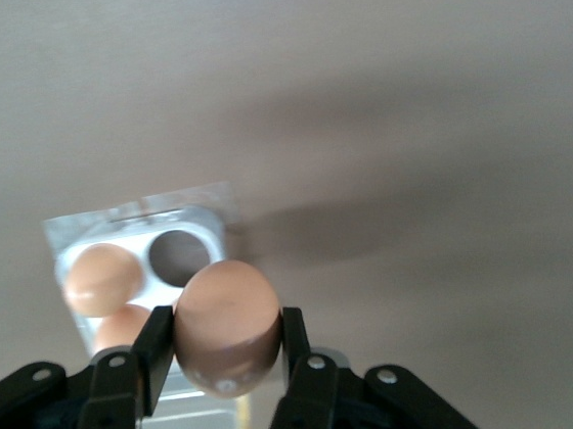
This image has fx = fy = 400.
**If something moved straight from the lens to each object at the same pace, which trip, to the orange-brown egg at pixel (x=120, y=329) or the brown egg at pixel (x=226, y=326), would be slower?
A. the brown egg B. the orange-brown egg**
B

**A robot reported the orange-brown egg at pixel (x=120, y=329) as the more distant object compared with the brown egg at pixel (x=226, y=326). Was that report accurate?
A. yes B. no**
A

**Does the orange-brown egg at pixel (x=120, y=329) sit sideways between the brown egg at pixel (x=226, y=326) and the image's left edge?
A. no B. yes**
B

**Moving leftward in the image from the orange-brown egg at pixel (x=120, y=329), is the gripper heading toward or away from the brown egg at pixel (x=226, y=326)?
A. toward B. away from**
B

